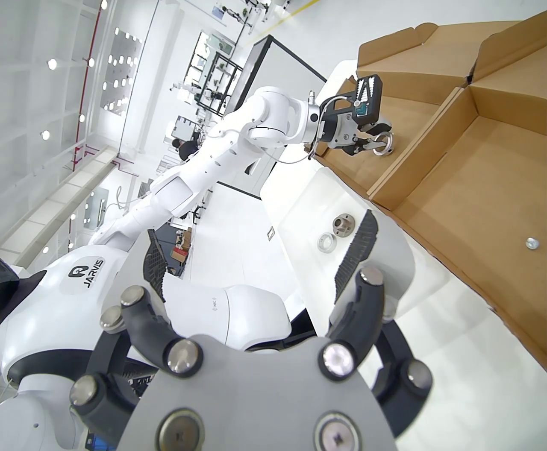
[request] Between pixel column 119, row 53 and pixel column 154, row 396, which is nearer the lens? Use a full sentence.
[reply] Of the two, pixel column 154, row 396 and pixel column 119, row 53, the one nearest the camera is pixel column 154, row 396.
[request] Tell me how far into the scene pixel column 77, row 98 sits, measured from the camera. Use a full sentence.
[reply] The range from the camera to pixel column 77, row 98 is 15.0 ft.
[request] Depth reading at pixel column 131, row 143? Use a full sentence.
[reply] Pixel column 131, row 143 has a depth from the camera of 18.9 ft.
[request] Estimate the camera's range to pixel column 41, row 141. Use a full sentence.
[reply] Pixel column 41, row 141 sits 13.3 ft from the camera.
[request] In this photo, does pixel column 460, row 320 lie less than 1.8 ft from the point the shot was taken from? Answer yes or no.
[reply] Yes.
[request] What's the distance from my viewpoint to pixel column 342, row 115? Use a full sentence.
[reply] In camera coordinates, pixel column 342, row 115 has a depth of 1.3 ft.
